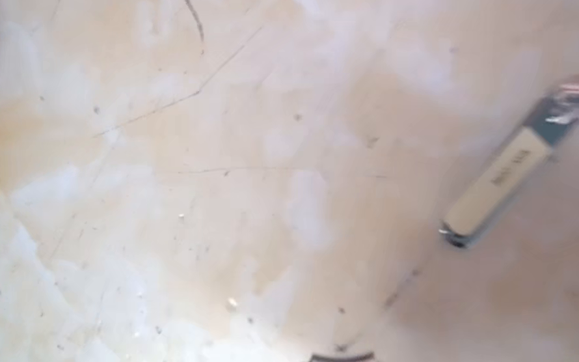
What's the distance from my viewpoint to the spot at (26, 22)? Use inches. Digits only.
6.5
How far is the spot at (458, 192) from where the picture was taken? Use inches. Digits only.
5.5
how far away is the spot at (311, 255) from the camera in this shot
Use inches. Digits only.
5.7
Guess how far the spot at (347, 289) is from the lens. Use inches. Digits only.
5.6
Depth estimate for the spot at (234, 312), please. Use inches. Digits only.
5.8
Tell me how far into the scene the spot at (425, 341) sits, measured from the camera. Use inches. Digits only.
5.4
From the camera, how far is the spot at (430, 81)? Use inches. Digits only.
5.6
